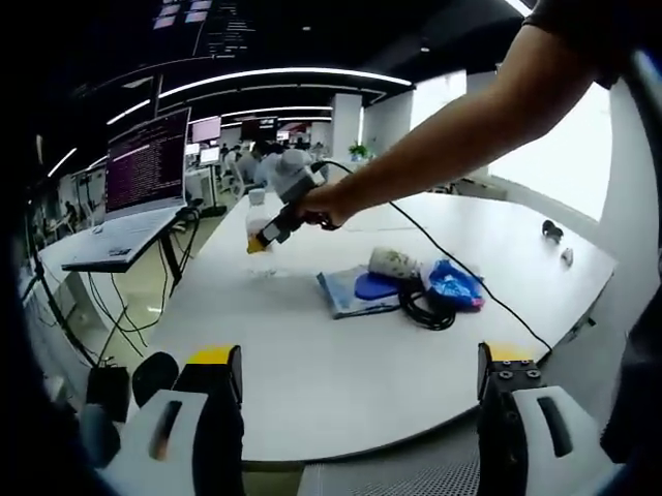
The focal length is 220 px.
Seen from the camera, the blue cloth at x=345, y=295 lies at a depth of 384 millimeters.
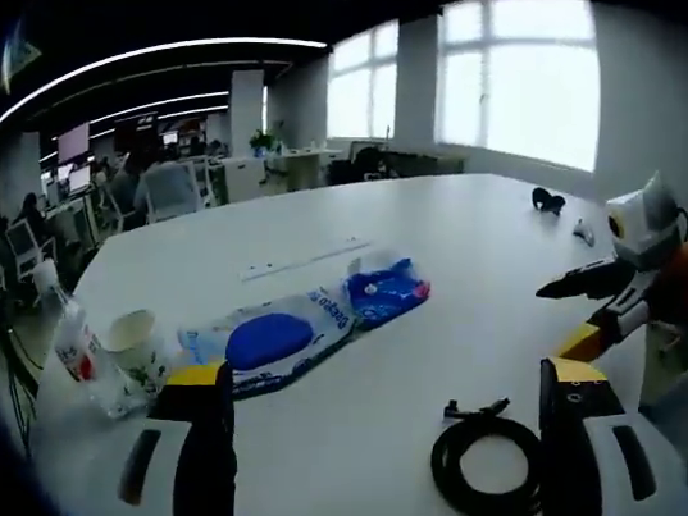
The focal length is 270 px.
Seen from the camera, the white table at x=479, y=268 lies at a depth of 469 millimeters.
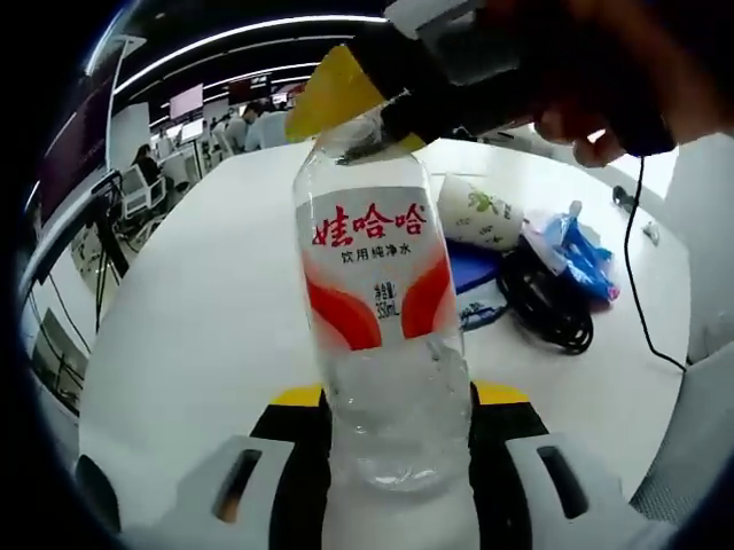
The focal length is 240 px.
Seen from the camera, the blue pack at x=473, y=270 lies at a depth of 205 millimeters.
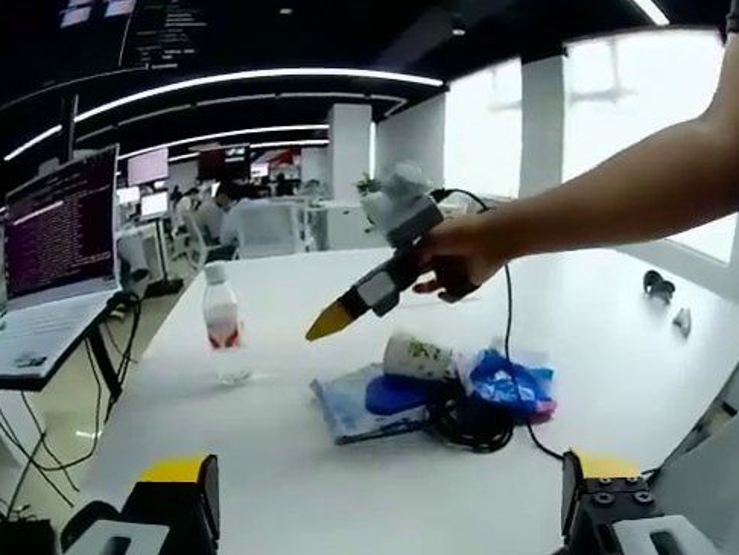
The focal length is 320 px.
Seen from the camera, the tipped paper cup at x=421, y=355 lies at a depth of 401 millimeters.
